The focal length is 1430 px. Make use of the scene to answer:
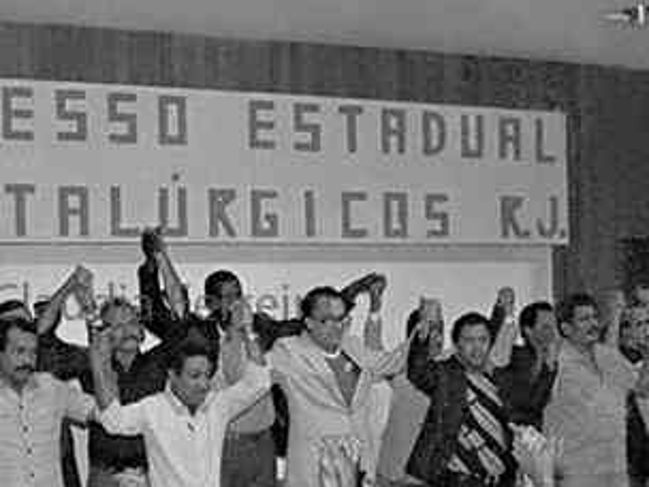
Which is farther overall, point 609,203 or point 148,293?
point 609,203

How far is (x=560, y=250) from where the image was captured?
340 inches

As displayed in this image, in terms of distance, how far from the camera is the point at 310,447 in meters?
5.74

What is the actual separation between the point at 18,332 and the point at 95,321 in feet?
4.36

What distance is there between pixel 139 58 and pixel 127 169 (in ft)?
2.00

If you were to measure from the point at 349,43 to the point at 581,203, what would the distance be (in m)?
1.83

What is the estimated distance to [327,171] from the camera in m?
7.73

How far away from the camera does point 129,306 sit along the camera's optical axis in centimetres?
574

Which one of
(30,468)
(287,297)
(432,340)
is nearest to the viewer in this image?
(30,468)

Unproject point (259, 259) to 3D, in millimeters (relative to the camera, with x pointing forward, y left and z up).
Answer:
(7584, 347, -86)

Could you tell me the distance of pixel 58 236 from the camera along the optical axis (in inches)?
268

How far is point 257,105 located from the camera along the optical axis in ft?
24.8

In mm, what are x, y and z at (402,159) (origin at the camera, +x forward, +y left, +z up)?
(8001, -424, 461)

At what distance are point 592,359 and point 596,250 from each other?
2355mm

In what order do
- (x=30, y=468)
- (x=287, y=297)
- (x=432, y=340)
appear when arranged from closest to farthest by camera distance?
(x=30, y=468) < (x=432, y=340) < (x=287, y=297)

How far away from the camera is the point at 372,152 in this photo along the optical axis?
7.91 metres

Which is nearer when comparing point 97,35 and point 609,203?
point 97,35

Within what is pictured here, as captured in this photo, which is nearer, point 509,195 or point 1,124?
point 1,124

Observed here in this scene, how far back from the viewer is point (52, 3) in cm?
664

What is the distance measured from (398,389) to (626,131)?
3.38m

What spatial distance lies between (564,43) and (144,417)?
4209mm

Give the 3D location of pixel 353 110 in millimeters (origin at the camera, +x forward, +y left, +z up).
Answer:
(7891, -151, 722)

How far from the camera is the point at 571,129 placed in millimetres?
8792
